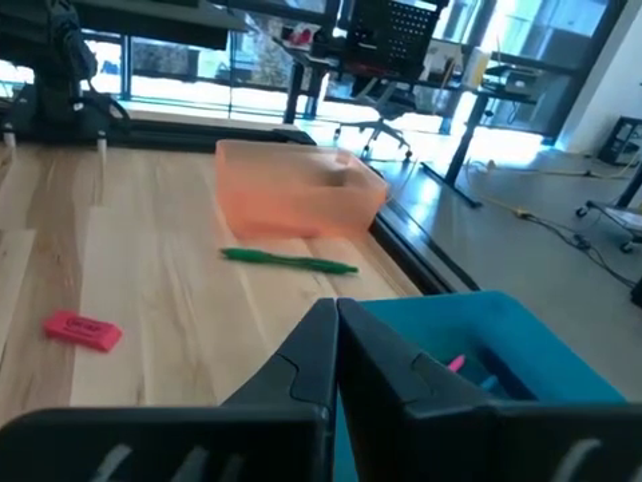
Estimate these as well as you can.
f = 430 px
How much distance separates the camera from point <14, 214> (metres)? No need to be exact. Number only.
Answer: 0.40
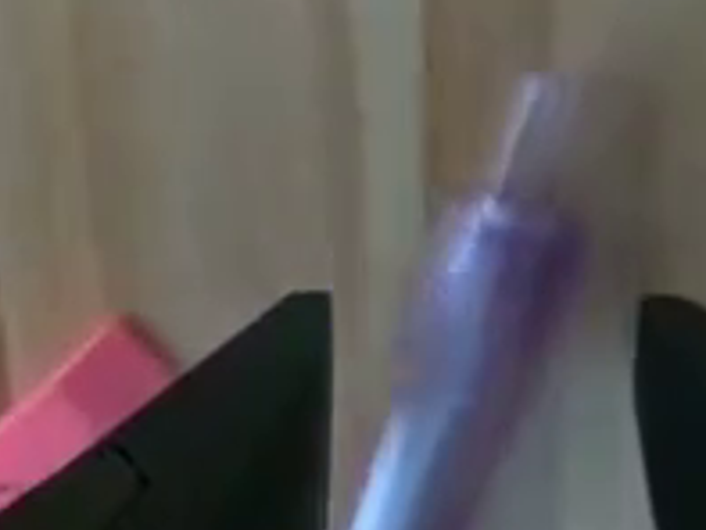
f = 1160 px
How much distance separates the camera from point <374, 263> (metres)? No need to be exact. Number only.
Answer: 0.12
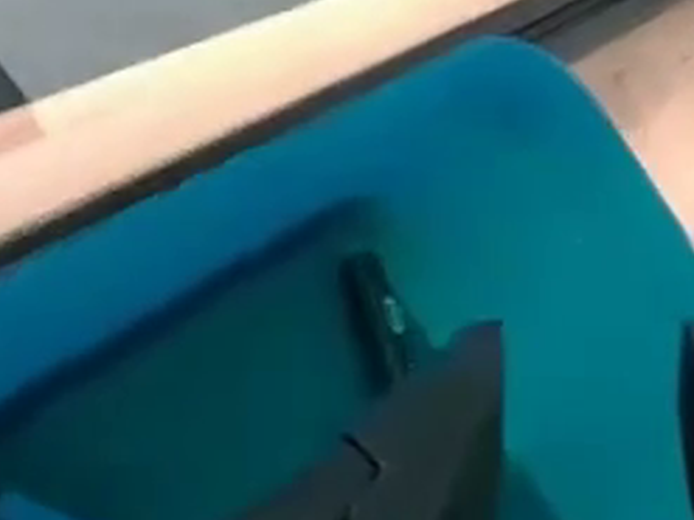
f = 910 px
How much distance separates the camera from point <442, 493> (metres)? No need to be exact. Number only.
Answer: 0.07
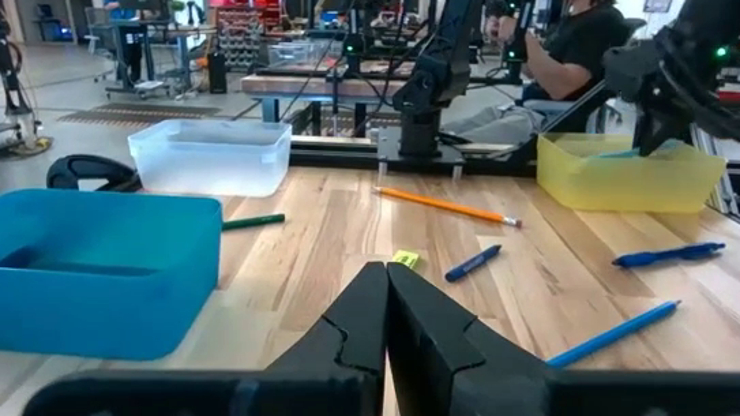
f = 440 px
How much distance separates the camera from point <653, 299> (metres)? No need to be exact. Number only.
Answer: 0.38
